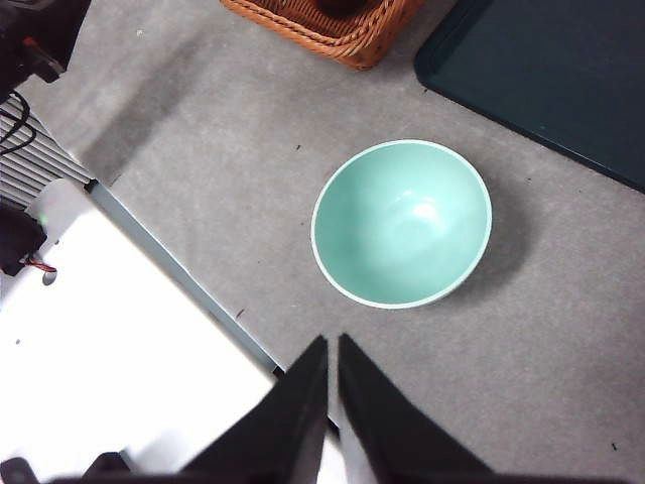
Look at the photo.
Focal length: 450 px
Q1. Could you estimate how far pixel 383,184 is from the camera, in mm? No need to be exact. Write numbers in words.
A1. Three hundred fifty-one millimetres.

Q2. Let me know the depth of pixel 455,116. [mm] No need to be exact. Write numbers in words.
A2. Three hundred seventy-three millimetres.

Q3. Say whether pixel 631,185 is located less than 100 millimetres from the camera that shot this.
A3. No.

